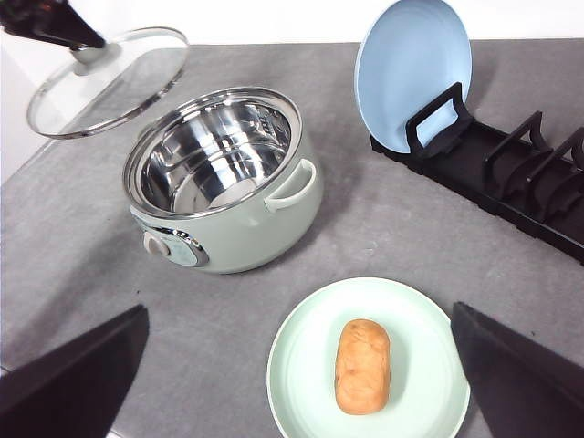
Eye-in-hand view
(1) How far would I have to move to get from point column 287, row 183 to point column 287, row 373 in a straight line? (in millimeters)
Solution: 207
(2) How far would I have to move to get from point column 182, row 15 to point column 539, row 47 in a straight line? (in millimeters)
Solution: 765
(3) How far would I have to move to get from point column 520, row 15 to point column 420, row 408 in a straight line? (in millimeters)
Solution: 646
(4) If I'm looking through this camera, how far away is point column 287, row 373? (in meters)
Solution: 0.442
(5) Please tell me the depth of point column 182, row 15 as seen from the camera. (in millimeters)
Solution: 983
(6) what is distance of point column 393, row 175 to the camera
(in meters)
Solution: 0.591
